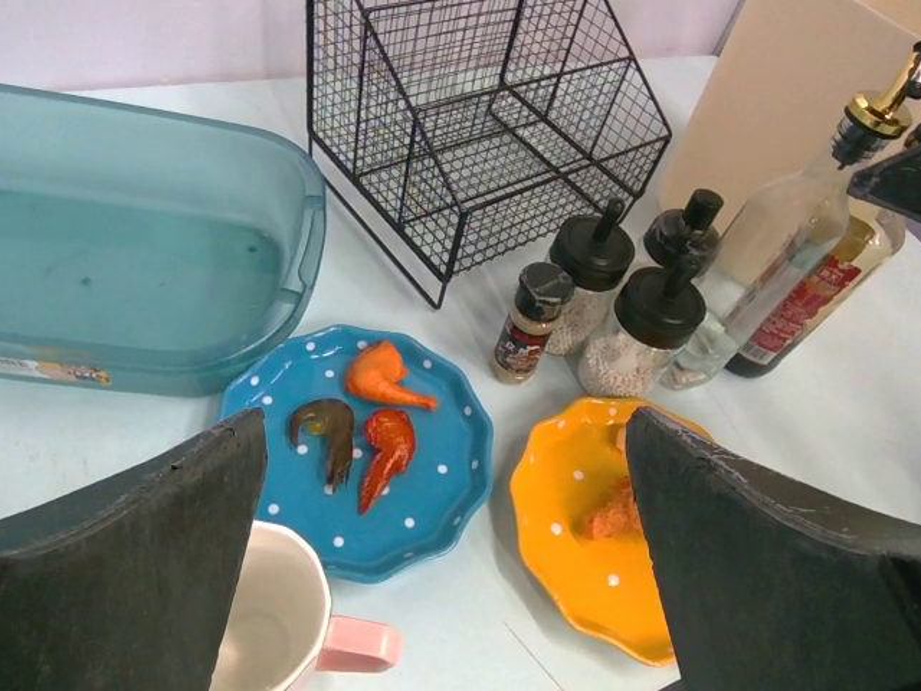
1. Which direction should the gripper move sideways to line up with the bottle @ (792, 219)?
right
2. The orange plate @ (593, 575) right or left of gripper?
right
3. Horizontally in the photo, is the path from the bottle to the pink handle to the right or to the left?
left
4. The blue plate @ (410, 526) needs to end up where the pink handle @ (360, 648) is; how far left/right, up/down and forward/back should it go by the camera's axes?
1.5 centimetres left, 2.0 centimetres down, 13.1 centimetres back
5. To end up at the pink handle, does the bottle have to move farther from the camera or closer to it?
closer
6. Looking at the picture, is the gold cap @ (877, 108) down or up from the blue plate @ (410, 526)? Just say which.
up
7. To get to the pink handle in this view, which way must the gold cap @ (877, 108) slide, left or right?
left
